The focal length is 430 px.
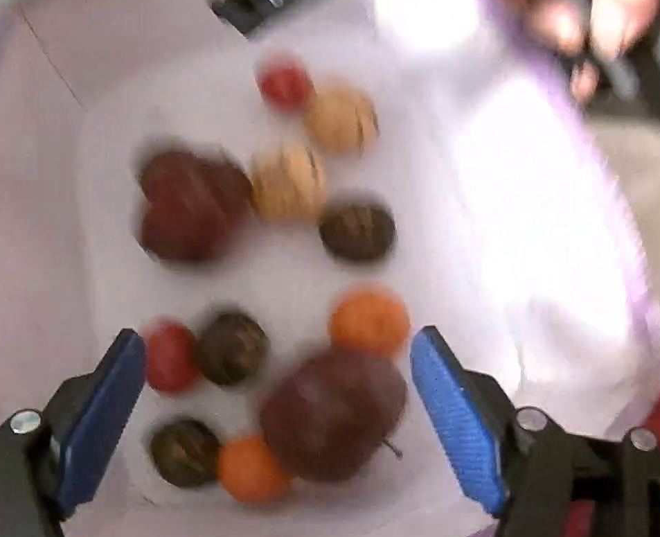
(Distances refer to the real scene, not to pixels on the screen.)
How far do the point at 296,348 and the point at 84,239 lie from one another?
0.15m

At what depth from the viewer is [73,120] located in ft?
0.80

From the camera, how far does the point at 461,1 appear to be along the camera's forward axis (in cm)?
19.3

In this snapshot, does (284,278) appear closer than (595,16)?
No

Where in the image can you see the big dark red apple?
(334, 418)

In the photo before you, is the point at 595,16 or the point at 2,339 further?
the point at 2,339

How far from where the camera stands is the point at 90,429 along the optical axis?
0.07 meters

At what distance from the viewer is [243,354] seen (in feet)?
0.62

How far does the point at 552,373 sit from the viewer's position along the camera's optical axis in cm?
21.9

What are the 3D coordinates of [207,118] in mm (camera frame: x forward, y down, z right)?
(262, -99, -80)

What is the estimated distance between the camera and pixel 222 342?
18.8 cm

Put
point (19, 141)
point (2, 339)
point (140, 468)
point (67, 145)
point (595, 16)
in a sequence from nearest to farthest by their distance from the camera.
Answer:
point (595, 16), point (2, 339), point (19, 141), point (140, 468), point (67, 145)

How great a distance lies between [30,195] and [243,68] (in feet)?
0.56

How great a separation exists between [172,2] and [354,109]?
12.9 centimetres

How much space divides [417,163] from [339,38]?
112mm

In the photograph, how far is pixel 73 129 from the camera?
0.24 m

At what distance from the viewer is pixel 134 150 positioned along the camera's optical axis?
0.25 m

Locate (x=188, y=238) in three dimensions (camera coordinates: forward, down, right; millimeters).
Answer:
(183, -13, -63)
